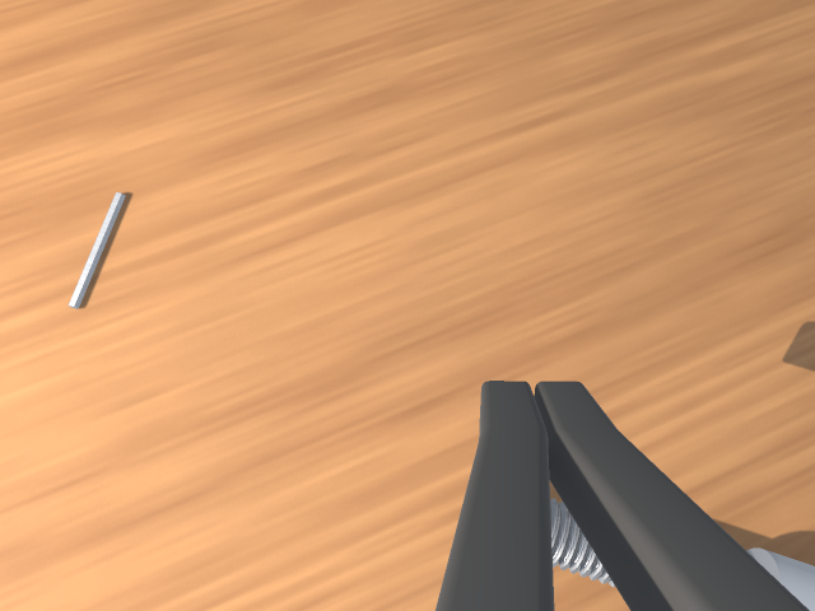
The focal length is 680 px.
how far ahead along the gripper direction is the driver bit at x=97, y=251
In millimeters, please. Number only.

105

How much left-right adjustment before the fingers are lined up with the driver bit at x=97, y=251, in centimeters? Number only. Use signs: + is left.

13.3

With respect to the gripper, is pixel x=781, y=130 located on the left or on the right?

right

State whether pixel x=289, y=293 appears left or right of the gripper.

left

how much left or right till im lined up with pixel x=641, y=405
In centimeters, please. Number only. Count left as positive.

-5.7

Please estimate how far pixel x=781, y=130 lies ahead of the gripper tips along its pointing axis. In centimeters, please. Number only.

16.0

